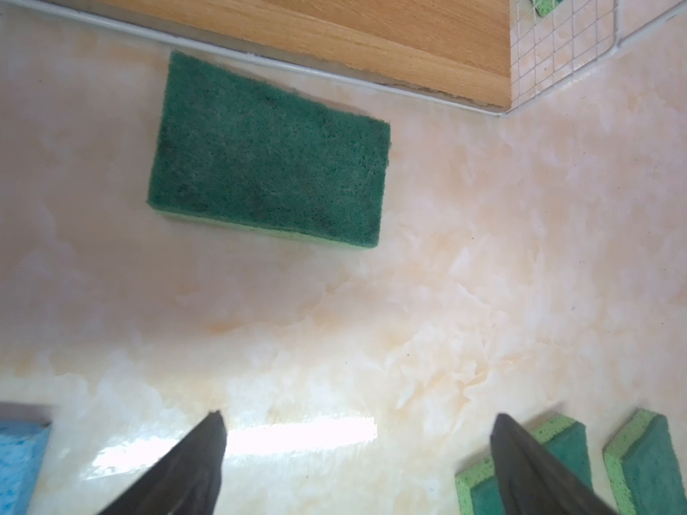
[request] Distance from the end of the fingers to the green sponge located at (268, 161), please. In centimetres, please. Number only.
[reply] 12.0
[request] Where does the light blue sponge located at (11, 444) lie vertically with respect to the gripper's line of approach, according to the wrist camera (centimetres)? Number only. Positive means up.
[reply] -2.8
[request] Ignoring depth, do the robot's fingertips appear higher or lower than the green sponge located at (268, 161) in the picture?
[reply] lower
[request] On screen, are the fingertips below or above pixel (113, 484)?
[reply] above
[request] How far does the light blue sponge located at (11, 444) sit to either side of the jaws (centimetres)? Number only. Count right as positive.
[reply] -14.1
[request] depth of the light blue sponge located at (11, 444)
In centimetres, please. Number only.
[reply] 11.9
